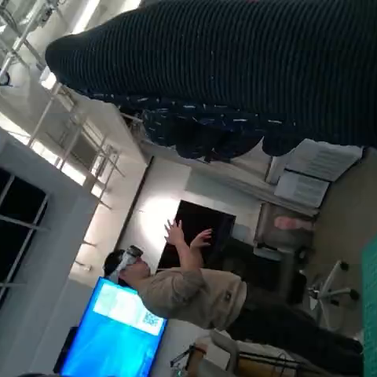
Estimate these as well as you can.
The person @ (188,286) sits 130.6 centimeters from the camera.
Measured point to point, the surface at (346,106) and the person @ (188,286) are 130.8 centimeters apart.
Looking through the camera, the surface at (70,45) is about 9.4 centimeters away.
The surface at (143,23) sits 8.6 centimeters from the camera.
